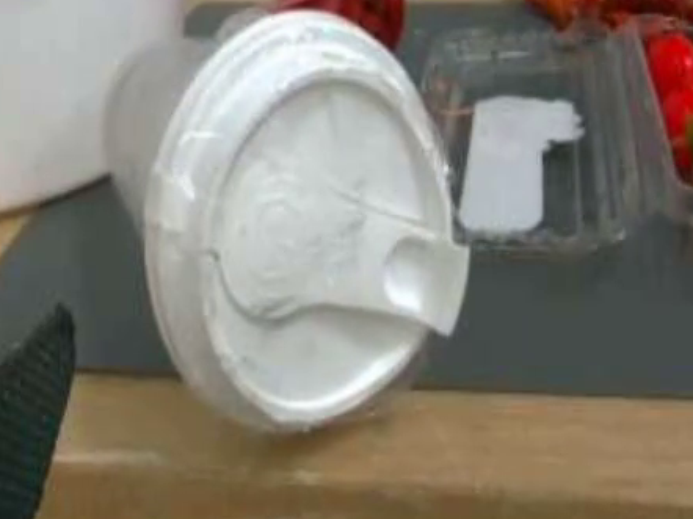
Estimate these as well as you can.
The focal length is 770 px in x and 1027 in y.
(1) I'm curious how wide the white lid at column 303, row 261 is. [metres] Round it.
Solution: 0.08 m
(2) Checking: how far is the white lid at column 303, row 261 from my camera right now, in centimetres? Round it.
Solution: 20 cm
